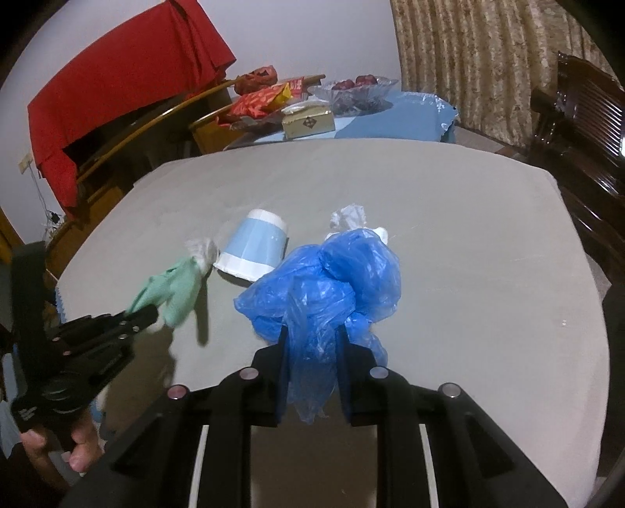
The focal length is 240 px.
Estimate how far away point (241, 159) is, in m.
0.515
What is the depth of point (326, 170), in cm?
37.0
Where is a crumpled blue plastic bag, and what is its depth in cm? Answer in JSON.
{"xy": [332, 281], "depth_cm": 11.9}
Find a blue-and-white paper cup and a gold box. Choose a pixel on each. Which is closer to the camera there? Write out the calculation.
Blue-and-white paper cup: pixel (253, 246), depth ~ 23.9 cm
Gold box: pixel (308, 121), depth ~ 47.7 cm
Depths: 23.9 < 47.7
Answer: blue-and-white paper cup
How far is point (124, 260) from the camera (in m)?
0.375
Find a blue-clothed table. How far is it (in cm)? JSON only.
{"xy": [391, 121], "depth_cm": 48.9}
